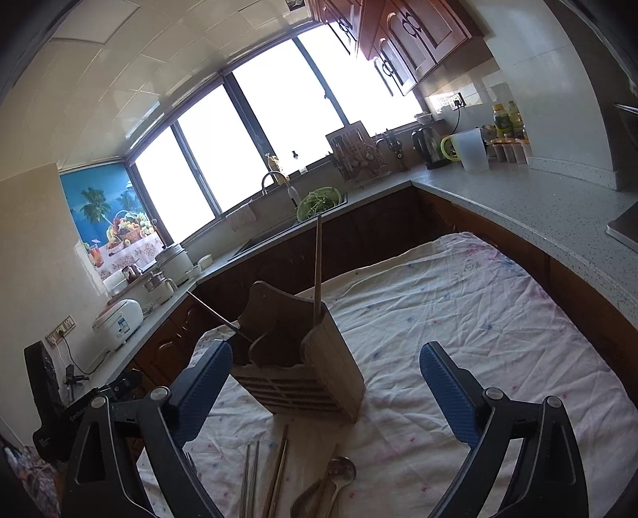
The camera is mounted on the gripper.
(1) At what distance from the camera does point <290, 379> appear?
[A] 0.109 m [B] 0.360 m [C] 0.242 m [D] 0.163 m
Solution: C
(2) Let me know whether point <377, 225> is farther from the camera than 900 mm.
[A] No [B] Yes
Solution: B
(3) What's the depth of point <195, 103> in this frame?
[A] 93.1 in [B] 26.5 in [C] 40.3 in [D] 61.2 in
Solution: D
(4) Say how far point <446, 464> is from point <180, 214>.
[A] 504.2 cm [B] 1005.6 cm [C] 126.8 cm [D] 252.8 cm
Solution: D
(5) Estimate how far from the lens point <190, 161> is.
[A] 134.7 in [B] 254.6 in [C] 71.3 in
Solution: C
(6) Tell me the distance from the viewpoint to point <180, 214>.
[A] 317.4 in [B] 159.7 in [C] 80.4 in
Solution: C
